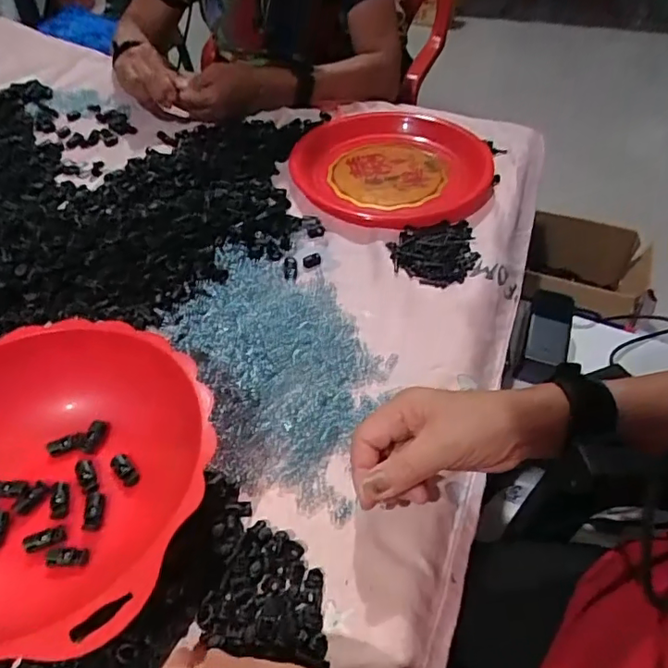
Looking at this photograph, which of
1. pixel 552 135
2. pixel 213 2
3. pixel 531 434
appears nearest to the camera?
pixel 531 434

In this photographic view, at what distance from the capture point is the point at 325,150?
30.22 inches

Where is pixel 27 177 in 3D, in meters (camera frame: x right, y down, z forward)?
(-0.403, -0.206, 0.720)

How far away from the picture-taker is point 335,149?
77.7cm

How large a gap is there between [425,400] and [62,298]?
1.291 ft

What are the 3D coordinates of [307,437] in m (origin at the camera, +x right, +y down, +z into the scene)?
(-0.022, 0.085, 0.452)

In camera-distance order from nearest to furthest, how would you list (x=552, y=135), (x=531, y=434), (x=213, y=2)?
(x=531, y=434) → (x=213, y=2) → (x=552, y=135)

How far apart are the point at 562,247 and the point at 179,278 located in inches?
40.02

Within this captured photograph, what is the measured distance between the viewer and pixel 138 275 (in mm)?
564

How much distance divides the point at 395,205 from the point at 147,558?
505 mm

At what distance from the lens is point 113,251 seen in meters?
0.57

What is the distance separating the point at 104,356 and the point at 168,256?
0.528 feet

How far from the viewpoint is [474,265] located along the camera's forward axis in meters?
0.61

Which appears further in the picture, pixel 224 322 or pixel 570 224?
pixel 570 224

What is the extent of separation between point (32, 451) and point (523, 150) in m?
0.73

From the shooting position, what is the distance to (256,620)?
35.8cm

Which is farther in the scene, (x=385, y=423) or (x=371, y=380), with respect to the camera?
(x=371, y=380)

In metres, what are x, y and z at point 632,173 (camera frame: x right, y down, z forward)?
(0.940, -0.506, 1.726)

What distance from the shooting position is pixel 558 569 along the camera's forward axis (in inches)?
18.74

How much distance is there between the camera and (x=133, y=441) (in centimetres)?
45.9

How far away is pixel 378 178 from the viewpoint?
0.73 metres

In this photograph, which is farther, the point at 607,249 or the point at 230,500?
the point at 607,249

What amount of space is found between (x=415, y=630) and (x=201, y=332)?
0.31 m
